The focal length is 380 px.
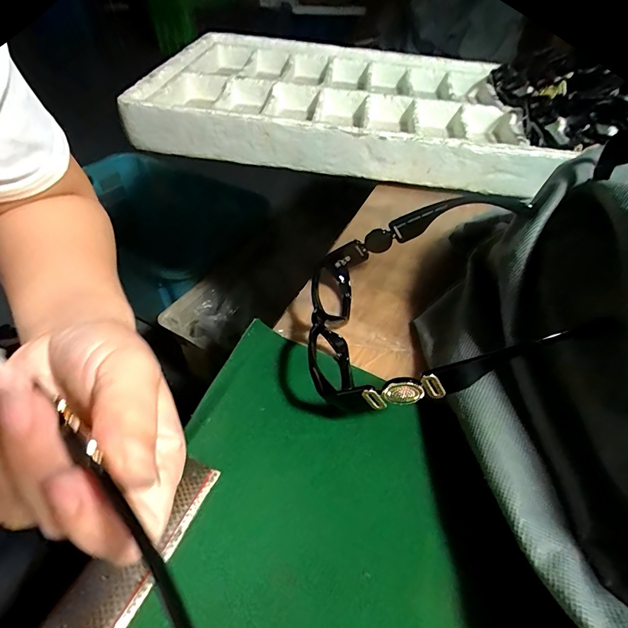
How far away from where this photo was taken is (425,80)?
0.611 meters

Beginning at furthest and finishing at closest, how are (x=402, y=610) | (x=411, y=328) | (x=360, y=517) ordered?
(x=411, y=328), (x=360, y=517), (x=402, y=610)

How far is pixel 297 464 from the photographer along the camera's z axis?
0.223 m

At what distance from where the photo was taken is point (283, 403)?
0.250 m

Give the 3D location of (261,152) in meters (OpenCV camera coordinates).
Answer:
(-0.060, -0.183, 0.438)

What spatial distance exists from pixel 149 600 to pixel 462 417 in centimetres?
18.0

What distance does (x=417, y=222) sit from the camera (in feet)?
0.933

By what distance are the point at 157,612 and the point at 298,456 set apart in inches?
3.76

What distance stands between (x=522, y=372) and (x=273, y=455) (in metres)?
0.150

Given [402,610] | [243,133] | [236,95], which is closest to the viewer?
[402,610]

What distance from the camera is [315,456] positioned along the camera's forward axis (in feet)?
0.743

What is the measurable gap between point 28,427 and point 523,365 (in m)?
0.224

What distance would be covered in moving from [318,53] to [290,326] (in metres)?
0.536

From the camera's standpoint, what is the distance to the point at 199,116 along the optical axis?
1.380 ft

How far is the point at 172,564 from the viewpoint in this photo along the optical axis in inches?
7.27

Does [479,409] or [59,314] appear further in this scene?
[479,409]

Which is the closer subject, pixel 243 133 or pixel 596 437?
pixel 596 437

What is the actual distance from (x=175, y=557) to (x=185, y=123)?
1.363 feet

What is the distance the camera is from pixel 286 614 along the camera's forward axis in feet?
0.577

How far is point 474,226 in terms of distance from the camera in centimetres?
36.5

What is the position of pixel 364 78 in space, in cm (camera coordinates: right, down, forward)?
(8.2, -38.0, 62.1)

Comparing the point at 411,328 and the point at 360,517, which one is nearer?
the point at 360,517

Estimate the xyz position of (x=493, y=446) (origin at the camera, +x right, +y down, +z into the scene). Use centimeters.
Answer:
(9.3, 6.9, 20.0)
